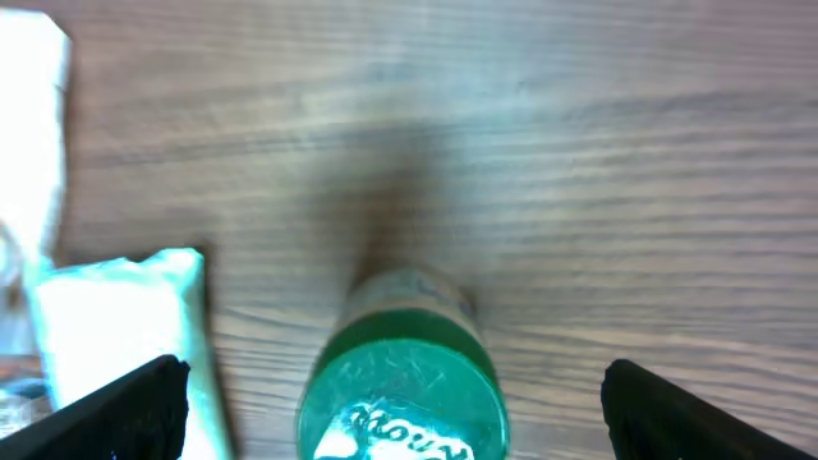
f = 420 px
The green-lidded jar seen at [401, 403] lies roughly 0.9 cm from the fingertips.
